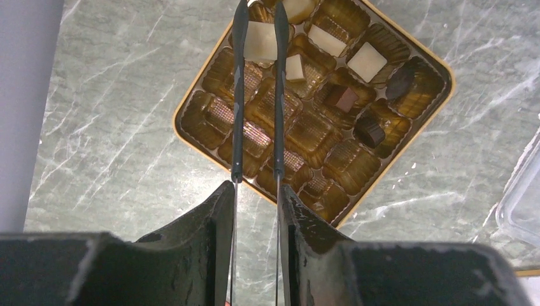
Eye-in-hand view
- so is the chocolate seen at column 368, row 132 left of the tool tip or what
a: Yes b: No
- b: No
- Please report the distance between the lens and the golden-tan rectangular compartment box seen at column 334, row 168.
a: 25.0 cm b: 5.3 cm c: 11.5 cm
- a: 25.0 cm
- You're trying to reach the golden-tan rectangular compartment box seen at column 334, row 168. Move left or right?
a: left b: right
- b: right
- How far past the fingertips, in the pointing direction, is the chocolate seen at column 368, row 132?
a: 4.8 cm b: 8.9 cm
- b: 8.9 cm
